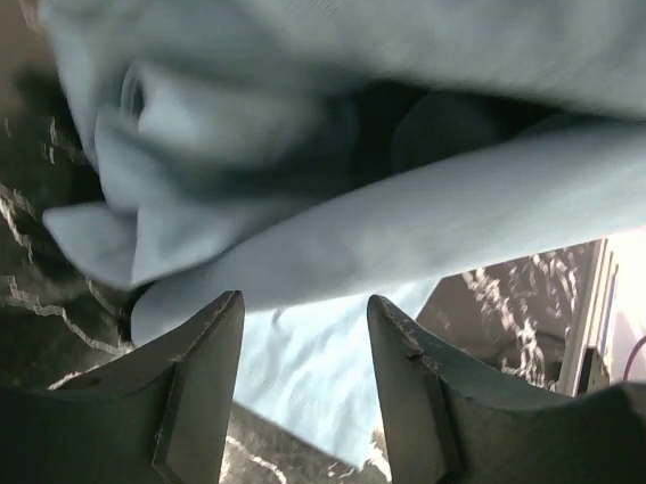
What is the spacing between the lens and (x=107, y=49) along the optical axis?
0.652 ft

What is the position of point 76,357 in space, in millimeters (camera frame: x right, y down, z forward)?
(-109, 51, 191)

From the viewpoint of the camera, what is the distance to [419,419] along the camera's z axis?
83 mm

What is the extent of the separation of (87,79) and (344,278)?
0.146 meters

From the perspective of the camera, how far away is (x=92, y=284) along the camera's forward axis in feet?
0.656

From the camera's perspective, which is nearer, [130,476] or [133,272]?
[130,476]

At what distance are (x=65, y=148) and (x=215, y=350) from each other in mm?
149

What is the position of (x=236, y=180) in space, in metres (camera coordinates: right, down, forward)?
(-0.048, -0.034, 0.243)

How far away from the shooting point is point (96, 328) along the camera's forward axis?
0.649 feet

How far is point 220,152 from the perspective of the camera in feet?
0.762

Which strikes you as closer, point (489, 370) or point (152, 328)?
point (489, 370)

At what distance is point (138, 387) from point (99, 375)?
1.4cm

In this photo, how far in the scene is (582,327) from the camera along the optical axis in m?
0.604

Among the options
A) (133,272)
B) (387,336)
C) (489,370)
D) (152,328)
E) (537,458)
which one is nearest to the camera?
(537,458)

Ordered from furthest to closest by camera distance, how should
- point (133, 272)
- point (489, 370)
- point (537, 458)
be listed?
1. point (133, 272)
2. point (489, 370)
3. point (537, 458)

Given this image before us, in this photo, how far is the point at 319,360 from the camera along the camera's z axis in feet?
0.927

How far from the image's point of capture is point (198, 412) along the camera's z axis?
91 millimetres

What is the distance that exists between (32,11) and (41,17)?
0.42 inches

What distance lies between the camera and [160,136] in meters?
0.203

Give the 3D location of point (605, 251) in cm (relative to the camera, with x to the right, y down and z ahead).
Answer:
(44.8, 1.5, 71.2)

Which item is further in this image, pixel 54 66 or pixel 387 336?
pixel 54 66

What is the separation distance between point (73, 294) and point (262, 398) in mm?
116

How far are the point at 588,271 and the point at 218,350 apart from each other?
0.678 m
